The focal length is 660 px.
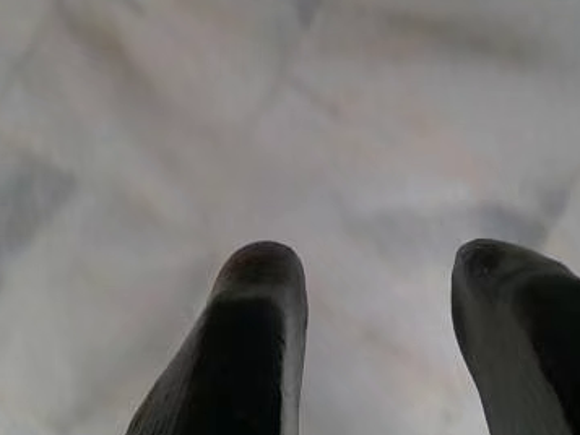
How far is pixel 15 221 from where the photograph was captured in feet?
2.417

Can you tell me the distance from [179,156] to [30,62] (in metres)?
0.243

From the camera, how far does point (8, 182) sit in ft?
2.476

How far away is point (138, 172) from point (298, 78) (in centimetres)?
20.2

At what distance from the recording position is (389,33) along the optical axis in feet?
2.347

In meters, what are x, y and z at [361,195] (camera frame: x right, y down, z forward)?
(0.074, -0.023, 0.679)

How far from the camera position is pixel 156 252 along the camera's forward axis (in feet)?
2.286

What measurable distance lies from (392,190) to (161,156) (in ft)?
0.830

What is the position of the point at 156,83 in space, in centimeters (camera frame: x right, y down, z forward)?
(-15.2, -15.3, 75.0)

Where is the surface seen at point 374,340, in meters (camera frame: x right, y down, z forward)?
(0.084, 0.122, 0.653)

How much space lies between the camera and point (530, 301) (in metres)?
0.074

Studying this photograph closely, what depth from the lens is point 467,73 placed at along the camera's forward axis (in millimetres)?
694

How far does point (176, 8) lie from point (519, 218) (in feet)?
1.500

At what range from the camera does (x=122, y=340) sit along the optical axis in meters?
0.685

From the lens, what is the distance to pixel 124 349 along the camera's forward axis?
0.683 metres

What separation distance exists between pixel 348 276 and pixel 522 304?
596 mm

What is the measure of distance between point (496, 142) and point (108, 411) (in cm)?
48.7

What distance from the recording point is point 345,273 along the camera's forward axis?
26.30 inches
